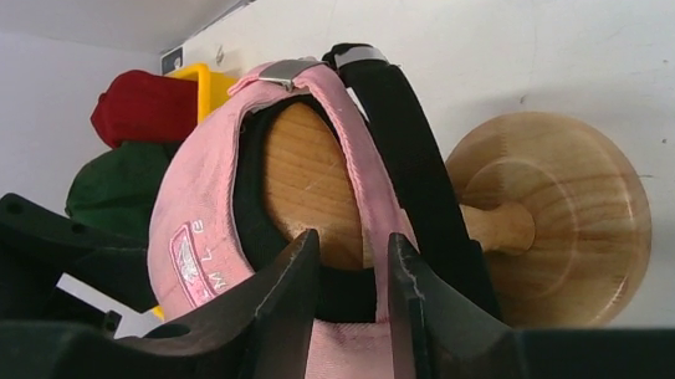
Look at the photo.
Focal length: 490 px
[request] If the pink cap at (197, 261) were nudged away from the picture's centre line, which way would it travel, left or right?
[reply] Left.
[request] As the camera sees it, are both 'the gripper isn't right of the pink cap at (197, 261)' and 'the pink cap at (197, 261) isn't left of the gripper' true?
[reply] No.
